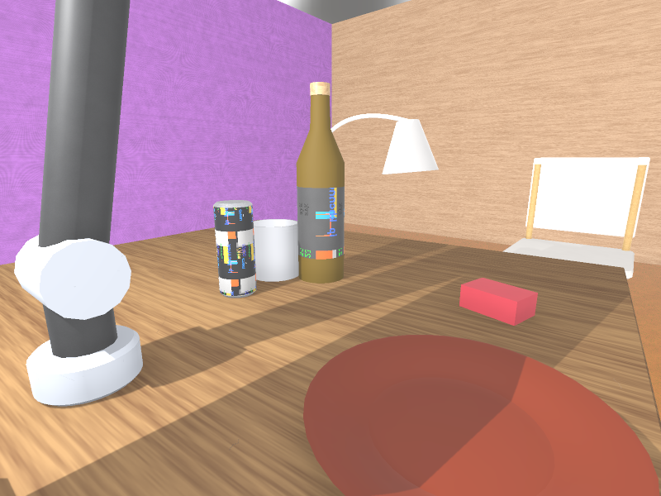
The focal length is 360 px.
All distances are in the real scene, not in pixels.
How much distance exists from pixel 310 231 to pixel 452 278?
24.9 cm

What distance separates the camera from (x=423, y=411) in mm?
277

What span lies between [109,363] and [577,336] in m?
0.468

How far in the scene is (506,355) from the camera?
0.327 meters

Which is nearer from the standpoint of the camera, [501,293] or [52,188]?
[52,188]

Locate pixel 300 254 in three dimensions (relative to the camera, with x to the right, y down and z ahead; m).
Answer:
(-0.049, 0.010, 0.585)

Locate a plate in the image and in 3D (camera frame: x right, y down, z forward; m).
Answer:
(466, 425), at (0.098, 0.128, 0.262)

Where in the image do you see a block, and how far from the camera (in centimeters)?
[498, 300], 44.0 centimeters

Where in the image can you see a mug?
[276, 250]

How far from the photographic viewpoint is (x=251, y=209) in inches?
19.86

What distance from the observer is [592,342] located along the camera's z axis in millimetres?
389

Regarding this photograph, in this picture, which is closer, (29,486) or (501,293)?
(29,486)

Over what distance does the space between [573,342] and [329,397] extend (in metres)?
0.285

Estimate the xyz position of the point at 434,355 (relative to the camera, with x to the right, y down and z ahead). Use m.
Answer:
(0.097, 0.100, 0.340)

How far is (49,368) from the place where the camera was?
0.920 ft

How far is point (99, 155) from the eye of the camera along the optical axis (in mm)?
283

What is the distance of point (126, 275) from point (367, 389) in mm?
221

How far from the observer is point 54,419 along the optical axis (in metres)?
0.274

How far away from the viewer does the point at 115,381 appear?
30.1cm

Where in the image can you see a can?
[235,248]

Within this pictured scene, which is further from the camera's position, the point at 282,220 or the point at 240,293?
the point at 282,220
